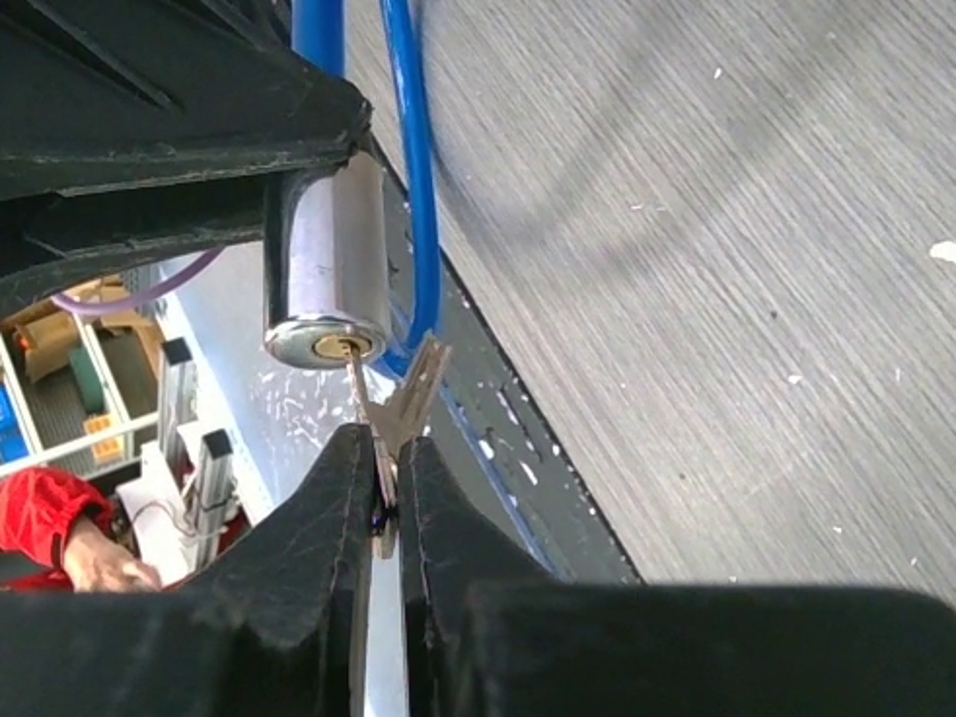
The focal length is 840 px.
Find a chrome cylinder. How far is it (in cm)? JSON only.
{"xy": [324, 225], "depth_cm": 16.4}
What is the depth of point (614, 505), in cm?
35.7
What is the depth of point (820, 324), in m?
0.244
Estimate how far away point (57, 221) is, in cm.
18.5
